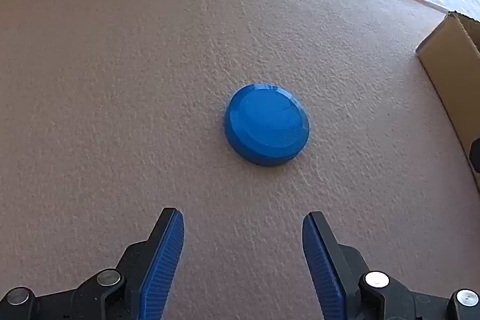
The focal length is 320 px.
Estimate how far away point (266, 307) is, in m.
0.14
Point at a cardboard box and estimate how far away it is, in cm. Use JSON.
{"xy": [464, 54], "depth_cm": 23.7}
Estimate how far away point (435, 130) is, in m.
0.25
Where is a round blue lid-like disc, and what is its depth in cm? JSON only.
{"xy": [265, 122], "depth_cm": 17.8}
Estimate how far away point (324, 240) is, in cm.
9.5
